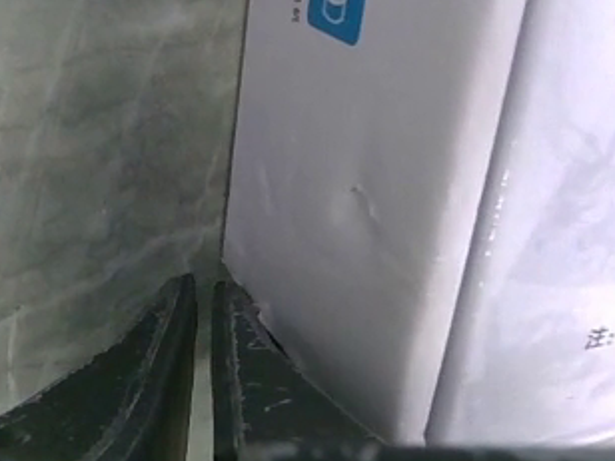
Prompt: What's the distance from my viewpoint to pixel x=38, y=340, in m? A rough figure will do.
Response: Roughly 0.14 meters.

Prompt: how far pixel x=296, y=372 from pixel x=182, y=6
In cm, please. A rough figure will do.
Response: I get 7 centimeters.

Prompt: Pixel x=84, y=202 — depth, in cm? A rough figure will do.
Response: That's 13 centimeters.

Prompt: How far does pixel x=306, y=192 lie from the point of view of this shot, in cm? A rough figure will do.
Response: Close to 12 centimeters.

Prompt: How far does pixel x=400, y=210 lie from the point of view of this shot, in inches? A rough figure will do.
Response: Estimated at 4 inches.

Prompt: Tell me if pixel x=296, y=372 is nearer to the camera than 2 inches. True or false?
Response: false

